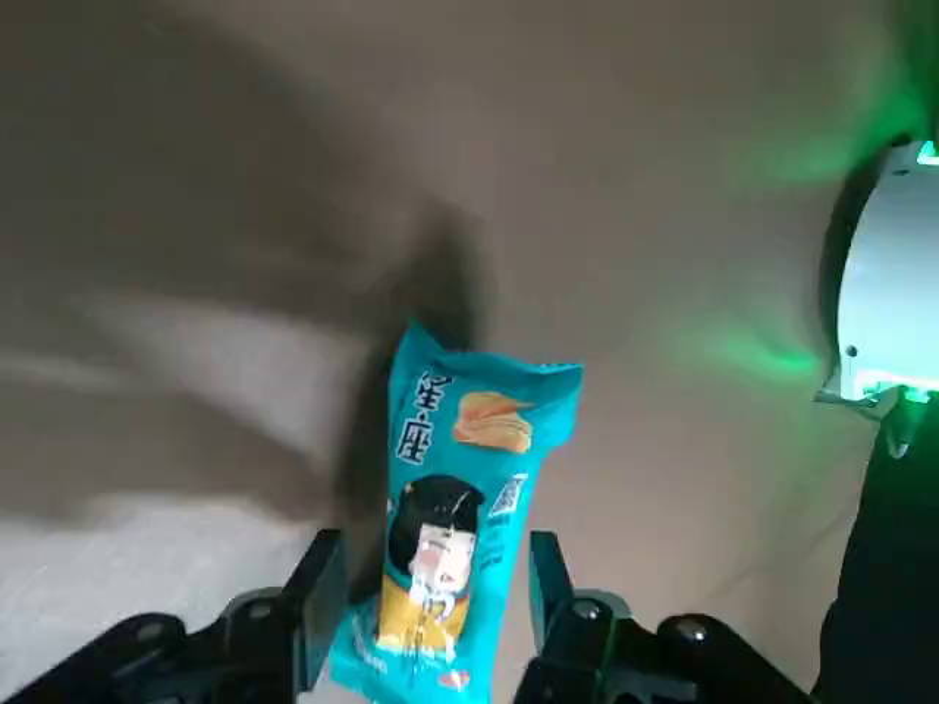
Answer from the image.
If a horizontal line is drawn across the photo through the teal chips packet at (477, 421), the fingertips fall below it.
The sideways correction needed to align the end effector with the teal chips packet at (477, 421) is 1 cm to the right.
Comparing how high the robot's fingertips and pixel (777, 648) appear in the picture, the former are higher.
